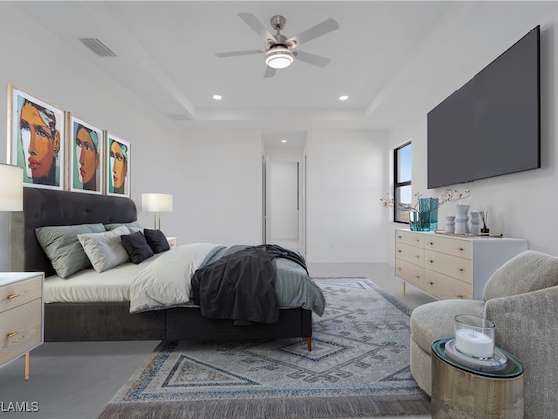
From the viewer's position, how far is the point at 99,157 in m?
3.32

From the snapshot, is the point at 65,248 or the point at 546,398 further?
the point at 65,248

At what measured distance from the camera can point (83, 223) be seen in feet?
9.28

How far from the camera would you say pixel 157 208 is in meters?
4.03

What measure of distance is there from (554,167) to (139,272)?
3293 mm

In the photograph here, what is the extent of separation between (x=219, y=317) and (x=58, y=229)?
1517 millimetres

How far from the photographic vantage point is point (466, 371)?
1.18 metres

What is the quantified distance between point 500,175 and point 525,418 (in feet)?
6.55

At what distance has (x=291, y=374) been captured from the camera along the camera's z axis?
1.85 metres

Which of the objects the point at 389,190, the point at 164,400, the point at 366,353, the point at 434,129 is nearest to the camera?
the point at 164,400

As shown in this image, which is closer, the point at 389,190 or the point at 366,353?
the point at 366,353

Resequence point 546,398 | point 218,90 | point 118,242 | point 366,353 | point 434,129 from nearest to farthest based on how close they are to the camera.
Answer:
point 546,398
point 366,353
point 118,242
point 434,129
point 218,90

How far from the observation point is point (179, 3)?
257 cm

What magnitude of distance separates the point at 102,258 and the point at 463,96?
12.7 feet

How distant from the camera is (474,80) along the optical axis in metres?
2.86

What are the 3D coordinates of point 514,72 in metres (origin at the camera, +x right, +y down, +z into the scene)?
(1.97, -1.15, 2.36)

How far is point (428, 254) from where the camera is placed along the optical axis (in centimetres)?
299

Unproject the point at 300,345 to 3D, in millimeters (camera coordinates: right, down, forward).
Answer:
(165, 1049, 2219)

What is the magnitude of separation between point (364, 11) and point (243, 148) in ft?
12.0

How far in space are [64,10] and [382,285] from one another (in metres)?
4.42

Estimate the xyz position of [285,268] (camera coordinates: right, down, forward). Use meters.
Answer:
(0.05, 0.46, 2.28)

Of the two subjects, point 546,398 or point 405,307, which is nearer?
point 546,398

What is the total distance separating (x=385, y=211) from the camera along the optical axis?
572 cm
